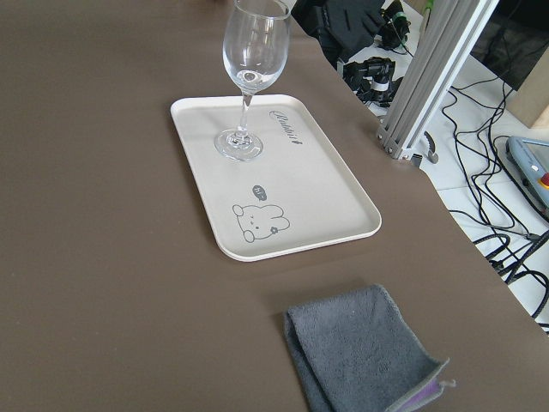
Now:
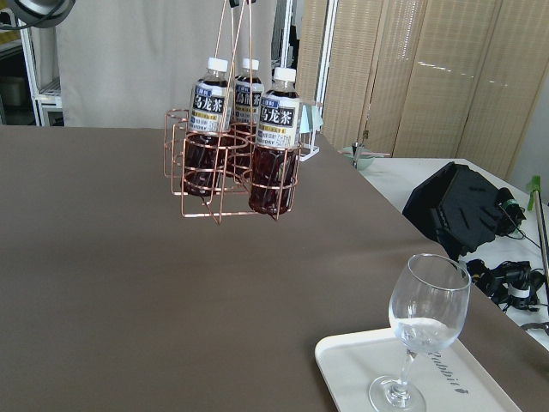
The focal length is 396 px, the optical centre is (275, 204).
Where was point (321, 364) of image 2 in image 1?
[175, 118]
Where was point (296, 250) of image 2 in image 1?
[170, 32]
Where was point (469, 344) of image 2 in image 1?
[315, 113]
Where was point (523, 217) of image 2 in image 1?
[407, 30]
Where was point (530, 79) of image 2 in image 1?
out of view
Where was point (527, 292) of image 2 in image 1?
[385, 85]
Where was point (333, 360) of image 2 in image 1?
[187, 117]
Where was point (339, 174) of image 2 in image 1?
out of view
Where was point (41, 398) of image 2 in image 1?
out of view
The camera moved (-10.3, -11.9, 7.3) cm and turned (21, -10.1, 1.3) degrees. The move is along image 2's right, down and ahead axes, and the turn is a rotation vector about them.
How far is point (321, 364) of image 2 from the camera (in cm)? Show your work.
Match in image 1: (175, 118)
Lens distortion: small
Without the rotation = (175, 118) rotated by (-21, 10.1, -1.3) degrees = (248, 267)
Disparity in y = 267 − 364 = -97 px
Pixels from centre = 267 − 204 = 63 px
Depth = (focal length × move down − pixels from centre × move ahead) / disparity = (396 × (-11.9) − 63 × 7.3) / (-97) = (-4712.4 − 459.9) / (-97) = -5172.3 / (-97) = 53.3 cm
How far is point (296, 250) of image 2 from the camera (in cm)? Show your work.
Match in image 1: (170, 32)
Lens distortion: small
Without the rotation = (170, 32) rotated by (-21, 10.1, -1.3) degrees = (246, 191)
Disparity in y = 191 − 250 = -59 px
Pixels from centre = 191 − 204 = -13 px
Depth = (focal length × move down − pixels from centre × move ahead) / disparity = (396 × (-11.9) − (-13) × 7.3) / (-59) = (-4712.4 − (-94.9)) / (-59) = -4617.5 / (-59) = 78.3 cm
